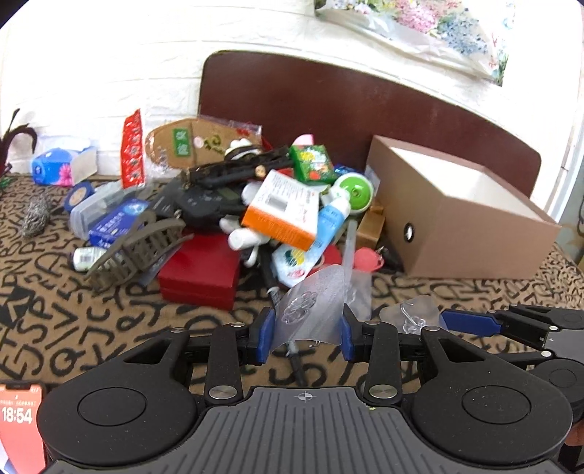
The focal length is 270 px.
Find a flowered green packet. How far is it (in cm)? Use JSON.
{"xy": [313, 165], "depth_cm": 37.6}
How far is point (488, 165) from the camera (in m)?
0.521
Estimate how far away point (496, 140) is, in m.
0.486
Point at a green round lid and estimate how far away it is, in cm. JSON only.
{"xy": [357, 185], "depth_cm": 38.4}
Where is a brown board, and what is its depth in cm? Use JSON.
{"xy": [291, 96], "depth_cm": 43.2}
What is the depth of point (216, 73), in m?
0.395
